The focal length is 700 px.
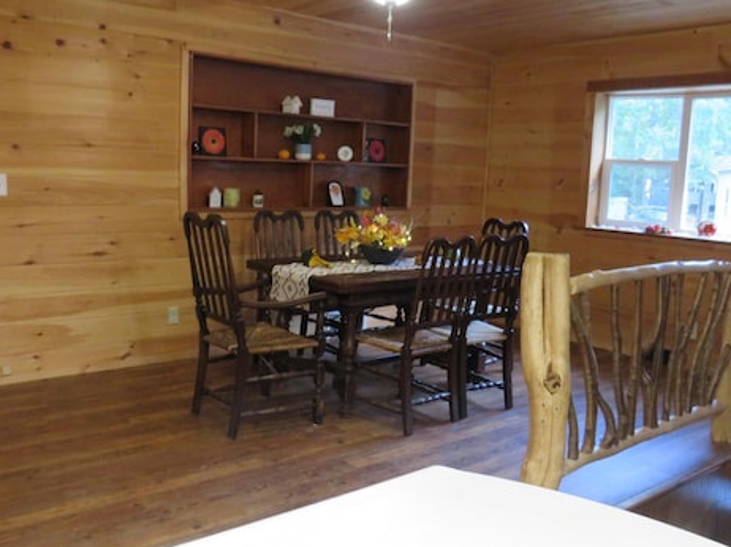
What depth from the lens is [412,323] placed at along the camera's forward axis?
138 inches

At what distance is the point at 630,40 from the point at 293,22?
2.44 m

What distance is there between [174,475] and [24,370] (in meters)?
1.63

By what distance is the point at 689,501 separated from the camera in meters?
3.08

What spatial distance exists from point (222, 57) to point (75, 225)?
4.73 ft

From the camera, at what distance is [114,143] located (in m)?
4.21

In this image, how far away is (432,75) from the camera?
5674mm

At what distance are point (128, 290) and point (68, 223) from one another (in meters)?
0.56

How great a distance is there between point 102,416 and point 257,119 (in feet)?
7.55

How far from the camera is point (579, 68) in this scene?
5.43 m

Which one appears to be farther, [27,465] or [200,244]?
[200,244]

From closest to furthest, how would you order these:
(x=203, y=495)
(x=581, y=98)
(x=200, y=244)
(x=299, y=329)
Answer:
(x=203, y=495) → (x=200, y=244) → (x=299, y=329) → (x=581, y=98)

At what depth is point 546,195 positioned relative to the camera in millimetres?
5777

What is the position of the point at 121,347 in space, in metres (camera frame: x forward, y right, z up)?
(4.41, -1.53, -0.46)

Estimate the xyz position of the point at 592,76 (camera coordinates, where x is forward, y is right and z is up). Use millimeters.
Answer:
(5362, 1728, 1502)

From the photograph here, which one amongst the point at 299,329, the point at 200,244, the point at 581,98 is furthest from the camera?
the point at 581,98

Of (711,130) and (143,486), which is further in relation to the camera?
(711,130)

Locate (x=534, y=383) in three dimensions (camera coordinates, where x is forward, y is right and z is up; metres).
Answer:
(2.41, 0.57, -0.37)

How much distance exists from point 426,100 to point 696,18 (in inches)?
79.4

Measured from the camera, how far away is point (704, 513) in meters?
3.20

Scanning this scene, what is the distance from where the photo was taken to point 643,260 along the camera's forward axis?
512cm

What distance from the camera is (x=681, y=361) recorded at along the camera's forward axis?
3074 millimetres

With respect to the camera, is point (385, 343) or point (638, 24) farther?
point (638, 24)
